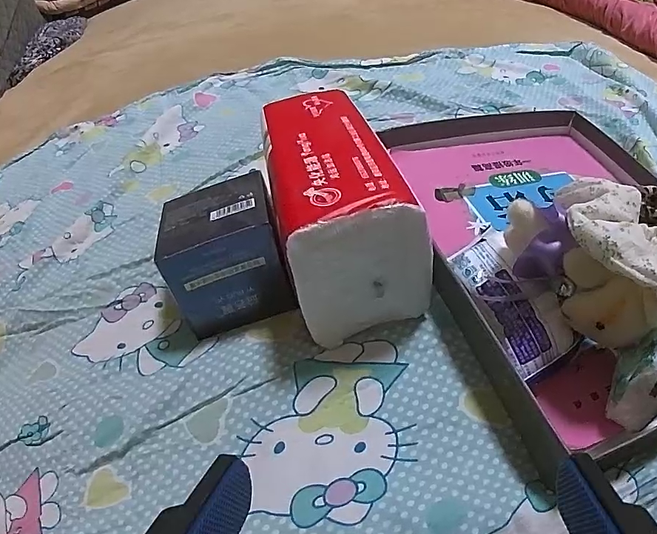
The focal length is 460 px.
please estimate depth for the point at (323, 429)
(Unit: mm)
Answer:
239mm or so.
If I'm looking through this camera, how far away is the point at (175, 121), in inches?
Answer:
It's 20.4in away.
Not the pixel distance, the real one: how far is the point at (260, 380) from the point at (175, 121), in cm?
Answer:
About 38.5cm, straight-line.
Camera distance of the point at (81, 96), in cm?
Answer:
Close to 67.4cm.
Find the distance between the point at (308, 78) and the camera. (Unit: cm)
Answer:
That's 56.3cm.
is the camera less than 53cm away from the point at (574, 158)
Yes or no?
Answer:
Yes
